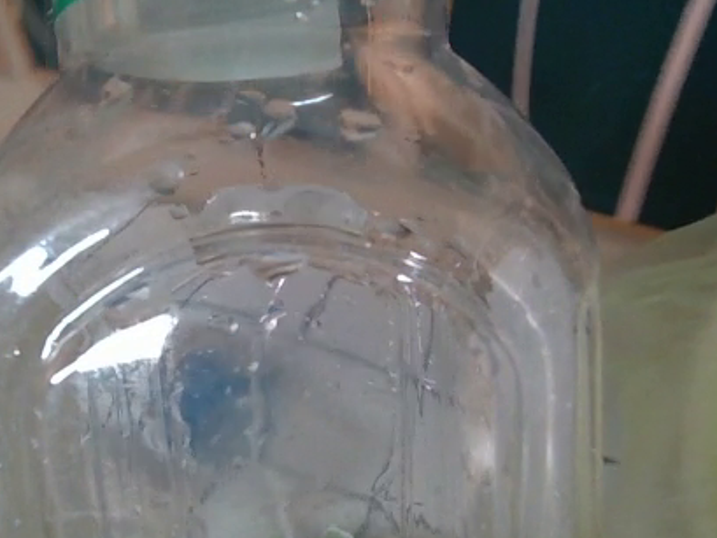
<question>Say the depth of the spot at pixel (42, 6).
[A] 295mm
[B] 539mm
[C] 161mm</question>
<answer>B</answer>
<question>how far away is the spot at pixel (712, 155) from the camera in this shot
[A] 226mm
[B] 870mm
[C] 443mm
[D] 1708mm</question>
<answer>C</answer>
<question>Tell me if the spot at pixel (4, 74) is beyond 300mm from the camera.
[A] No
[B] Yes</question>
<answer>B</answer>
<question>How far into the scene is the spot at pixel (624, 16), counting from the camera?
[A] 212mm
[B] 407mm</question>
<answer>B</answer>
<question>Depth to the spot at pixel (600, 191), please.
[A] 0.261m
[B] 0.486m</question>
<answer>B</answer>
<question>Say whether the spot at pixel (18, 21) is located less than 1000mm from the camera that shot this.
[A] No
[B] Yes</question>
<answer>B</answer>
